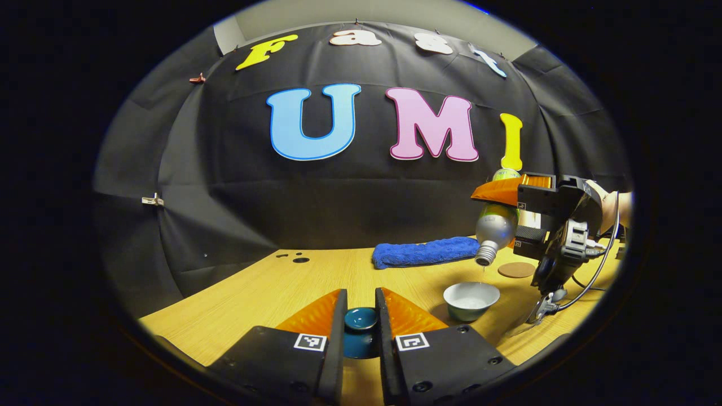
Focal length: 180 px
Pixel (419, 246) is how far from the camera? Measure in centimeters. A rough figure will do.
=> Roughly 56cm from the viewpoint.
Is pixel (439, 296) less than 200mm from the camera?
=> No.
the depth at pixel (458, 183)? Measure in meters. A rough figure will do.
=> Roughly 0.61m from the viewpoint.
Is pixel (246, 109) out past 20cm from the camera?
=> Yes.
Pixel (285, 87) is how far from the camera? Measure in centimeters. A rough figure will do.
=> Somewhere near 48cm.
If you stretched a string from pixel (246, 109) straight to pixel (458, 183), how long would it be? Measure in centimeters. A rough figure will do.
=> Close to 87cm.
